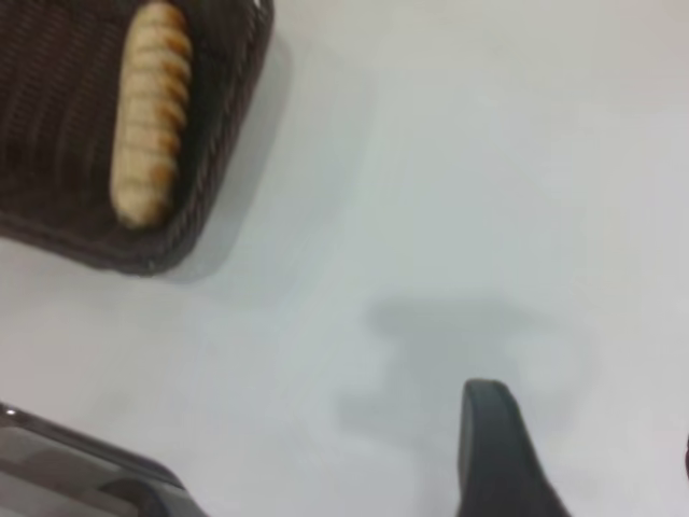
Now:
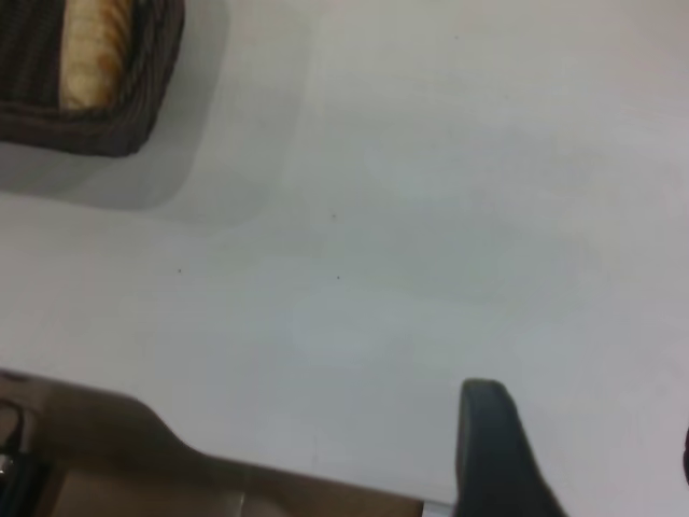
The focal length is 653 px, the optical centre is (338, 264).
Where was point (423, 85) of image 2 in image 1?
[482, 185]
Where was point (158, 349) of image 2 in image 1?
[190, 432]
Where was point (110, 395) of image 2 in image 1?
[145, 468]
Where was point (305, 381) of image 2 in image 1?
[316, 482]
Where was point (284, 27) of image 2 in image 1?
[348, 94]
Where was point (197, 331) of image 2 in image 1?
[225, 420]
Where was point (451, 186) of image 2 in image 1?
[488, 306]
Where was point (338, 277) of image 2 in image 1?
[361, 386]
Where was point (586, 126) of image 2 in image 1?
[642, 257]
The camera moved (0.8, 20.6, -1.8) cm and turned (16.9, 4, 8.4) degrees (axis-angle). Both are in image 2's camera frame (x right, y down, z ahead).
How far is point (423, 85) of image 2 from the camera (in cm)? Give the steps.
In image 1: (482, 185)
Lens distortion: small
With the camera's turn undone = (482, 185) rotated by (-16.9, -4, -8.4) degrees = (436, 361)
Disparity in y = 361 - 85 = 276 px
Pixels from centre = 361 - 264 = 97 px
Depth = (focal length * move down - pixels from centre * move ahead) / disparity = (653 * 20.6 - 97 * (-1.8)) / 276 = (13451.8 - (-174.6)) / 276 = 13626.4 / 276 = 49.4 cm
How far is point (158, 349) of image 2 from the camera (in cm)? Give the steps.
In image 1: (190, 432)
Lens distortion: small
With the camera's turn undone = (190, 432) rotated by (-16.9, -4, -8.4) degrees = (163, 695)
Disparity in y = 695 - 349 = 346 px
Pixels from centre = 695 - 264 = 431 px
Depth = (focal length * move down - pixels from centre * move ahead) / disparity = (653 * 20.6 - 431 * (-1.8)) / 346 = (13451.8 - (-775.8)) / 346 = 14227.6 / 346 = 41.1 cm
